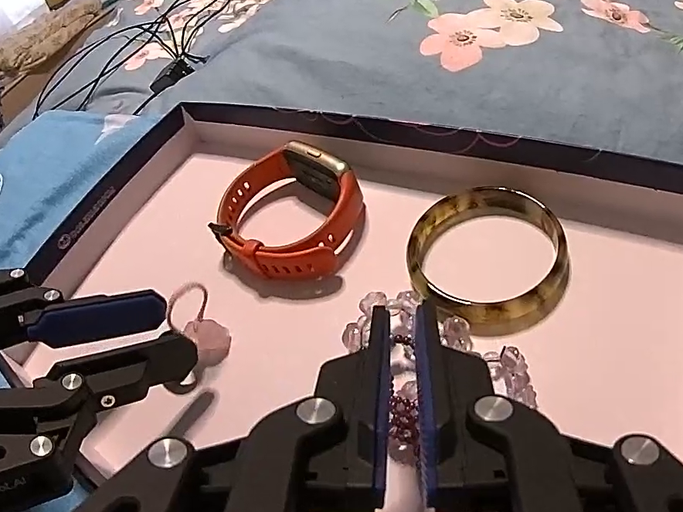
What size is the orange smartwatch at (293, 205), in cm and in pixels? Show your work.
True span ≈ 6.1 cm
Endpoints: (259, 274), (321, 150)
Span in the image = √((321 - 259)² + (274 - 150)²) = 139 px
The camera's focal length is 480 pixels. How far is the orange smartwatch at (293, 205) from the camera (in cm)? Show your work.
Depth = focal length · true span / span in the image = 480 · 6.1 / 139 = 21.1 cm
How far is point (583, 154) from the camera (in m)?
0.177
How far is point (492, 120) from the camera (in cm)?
36.6
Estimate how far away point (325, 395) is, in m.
0.087
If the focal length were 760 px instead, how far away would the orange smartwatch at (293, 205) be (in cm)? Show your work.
Depth = focal length · true span / span in the image = 760 · 6.1 / 139 = 33.4 cm
